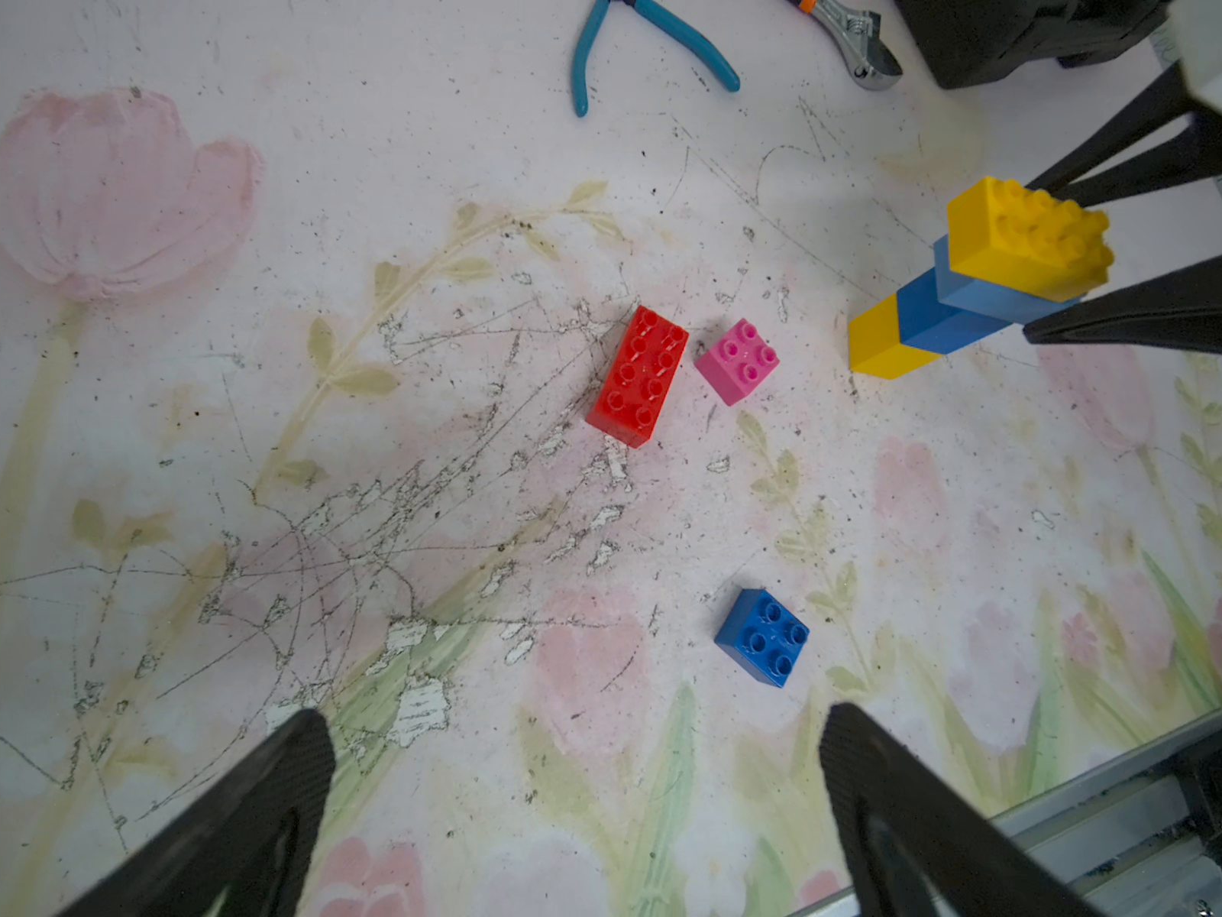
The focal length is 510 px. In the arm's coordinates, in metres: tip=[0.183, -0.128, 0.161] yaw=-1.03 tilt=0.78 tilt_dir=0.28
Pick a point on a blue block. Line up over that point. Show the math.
Blue block: at (964, 293)
Going straight down, the gripper lands at: (497, 658)
Gap right in the picture ≈ 0.203 m
Gap up in the picture ≈ 0.152 m
Picture right, in the arm's axes = (cos(yaw), sin(yaw)) = (cos(-1.03), sin(-1.03)) = (0.515, -0.857)
Picture up, in the arm's axes = (-sin(yaw), cos(yaw)) = (0.857, 0.515)
Move = gap right * picture right + gap up * picture up = 0.203 * (0.515, -0.857) + 0.152 * (0.857, 0.515) = (0.235, -0.096) m
Target = tip + move = (0.183, -0.128) + (0.235, -0.096) = (0.418, -0.224) m
Length of the move = sqrt(0.235^2 + (-0.096)^2) = 0.254 m
Lined up already (within 0.02 m)? 0.254 >= 0.02, so no
